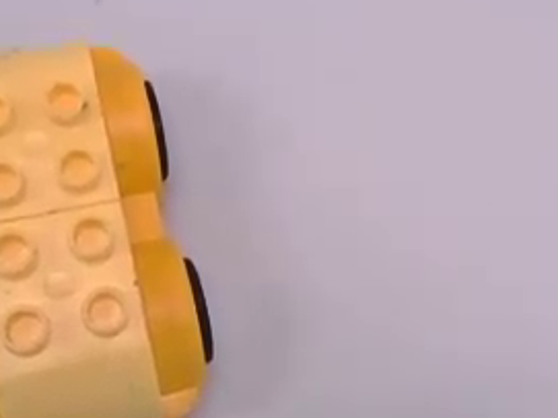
Pixel [367, 225] — depth? Around 22.8 centimetres.
between pixel [87, 402] and pixel [439, 11] which is further from camera Pixel [439, 11].
So which is further, pixel [110, 71] or pixel [524, 15]? Pixel [524, 15].
Could you estimate how far pixel [425, 211] is from the camera? Around 23.2 centimetres.
Please report the distance between the lens and pixel [309, 19]. Around 24.4 centimetres.
Please compute the straight-line distance between pixel [425, 211] and pixel [367, 225]. Around 1.8 centimetres.
